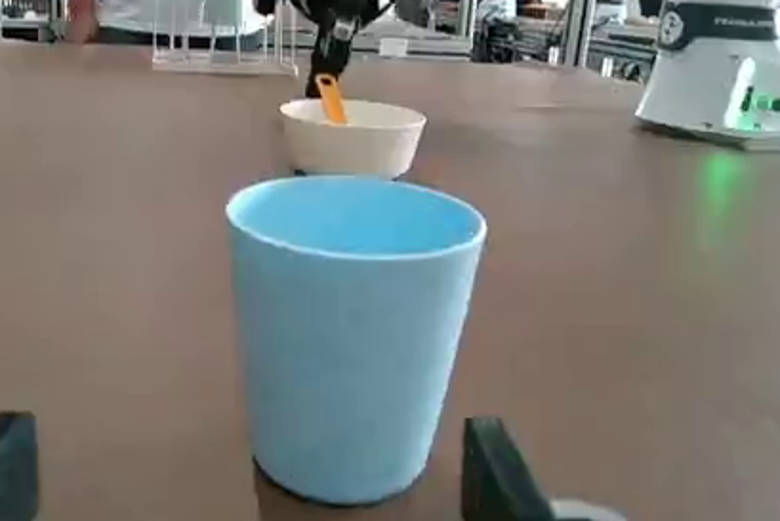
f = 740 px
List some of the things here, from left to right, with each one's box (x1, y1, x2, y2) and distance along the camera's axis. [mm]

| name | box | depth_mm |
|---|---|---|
| light blue cup | [227, 177, 486, 506] | 188 |
| white bowl | [280, 99, 427, 179] | 552 |

